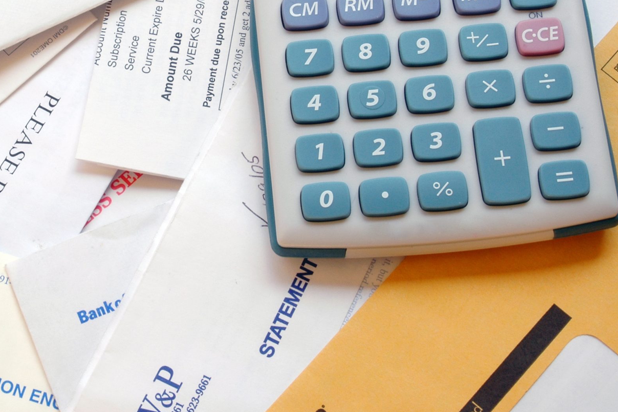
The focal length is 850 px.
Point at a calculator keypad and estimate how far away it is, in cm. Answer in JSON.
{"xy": [429, 90], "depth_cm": 24.0}
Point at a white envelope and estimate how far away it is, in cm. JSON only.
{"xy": [206, 299], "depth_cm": 25.8}
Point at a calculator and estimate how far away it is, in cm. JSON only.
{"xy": [418, 25], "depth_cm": 24.6}
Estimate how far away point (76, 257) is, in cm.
27.2
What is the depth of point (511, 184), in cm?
23.6
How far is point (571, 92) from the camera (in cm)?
24.0
